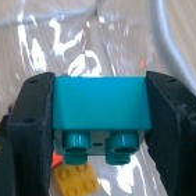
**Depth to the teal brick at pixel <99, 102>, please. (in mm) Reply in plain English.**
In this image, the depth of the teal brick at pixel <99, 102> is roughly 93 mm.

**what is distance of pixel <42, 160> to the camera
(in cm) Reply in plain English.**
In camera coordinates, pixel <42, 160> has a depth of 7.1 cm.

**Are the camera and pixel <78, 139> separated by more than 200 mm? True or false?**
False

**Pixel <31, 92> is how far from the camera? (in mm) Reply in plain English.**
From the lens, pixel <31, 92> is about 84 mm away.

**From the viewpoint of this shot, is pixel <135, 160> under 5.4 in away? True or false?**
False

